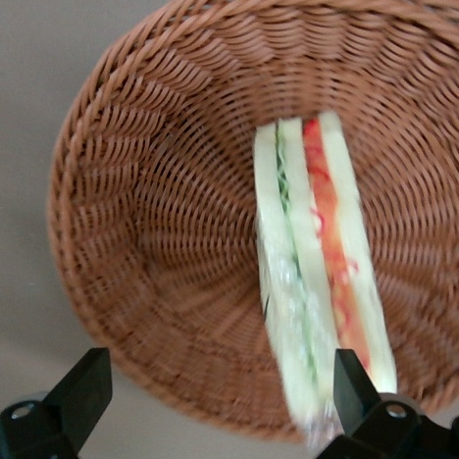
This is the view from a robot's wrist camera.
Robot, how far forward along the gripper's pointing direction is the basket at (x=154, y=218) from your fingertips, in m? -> 0.108
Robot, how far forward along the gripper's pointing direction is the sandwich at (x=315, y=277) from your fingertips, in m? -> 0.022
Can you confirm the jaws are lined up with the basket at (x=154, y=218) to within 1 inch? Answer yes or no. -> No
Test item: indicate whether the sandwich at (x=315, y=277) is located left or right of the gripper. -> right
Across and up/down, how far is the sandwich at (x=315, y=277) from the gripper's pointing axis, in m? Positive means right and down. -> (0.041, -0.028)
